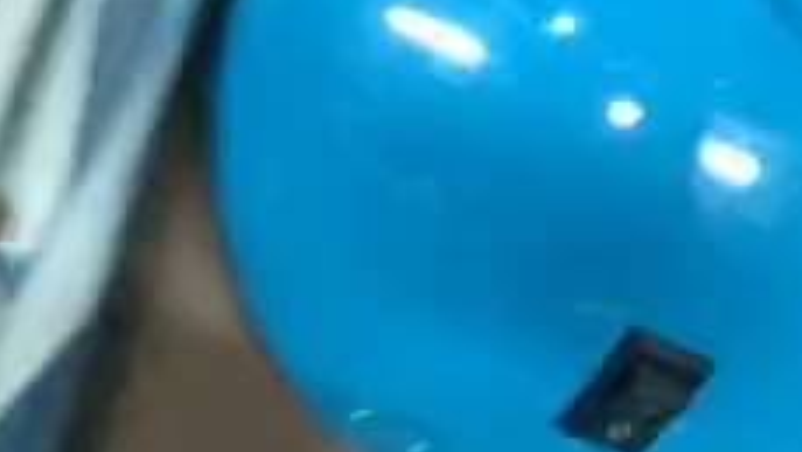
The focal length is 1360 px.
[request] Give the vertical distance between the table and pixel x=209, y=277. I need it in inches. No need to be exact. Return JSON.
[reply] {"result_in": 0}
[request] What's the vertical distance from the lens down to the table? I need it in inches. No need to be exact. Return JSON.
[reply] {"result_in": 8}
